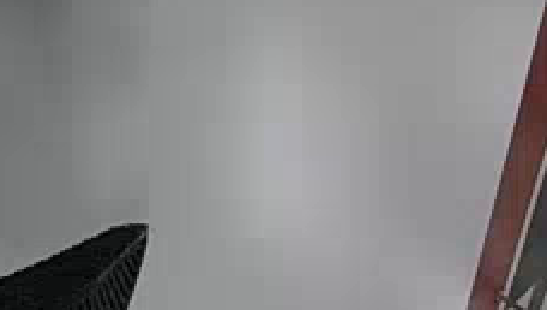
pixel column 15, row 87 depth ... 0.197 m.
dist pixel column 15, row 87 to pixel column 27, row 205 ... 0.049 m.
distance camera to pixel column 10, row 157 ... 0.208 m.
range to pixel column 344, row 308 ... 0.420 m.
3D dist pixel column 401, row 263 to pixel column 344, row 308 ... 0.070 m.
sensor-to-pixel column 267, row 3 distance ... 0.246 m.
